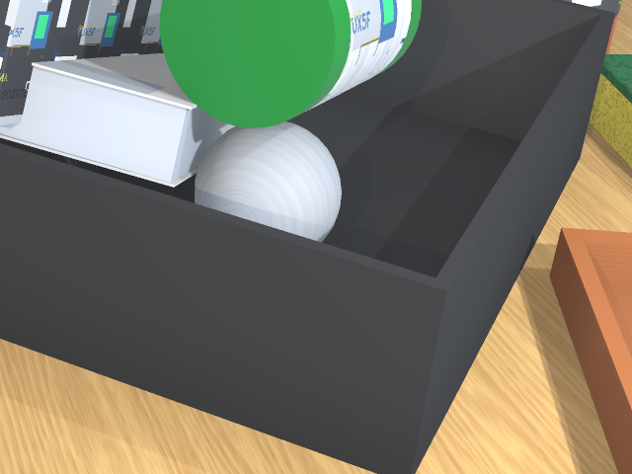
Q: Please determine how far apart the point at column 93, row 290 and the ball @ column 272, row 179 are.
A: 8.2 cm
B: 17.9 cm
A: A
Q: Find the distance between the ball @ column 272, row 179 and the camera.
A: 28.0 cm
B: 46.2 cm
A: B
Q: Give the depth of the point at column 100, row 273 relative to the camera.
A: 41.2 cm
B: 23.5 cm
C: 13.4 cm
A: A
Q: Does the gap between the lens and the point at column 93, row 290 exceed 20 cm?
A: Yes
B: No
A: A
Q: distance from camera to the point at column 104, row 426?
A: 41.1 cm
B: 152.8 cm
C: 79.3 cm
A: A
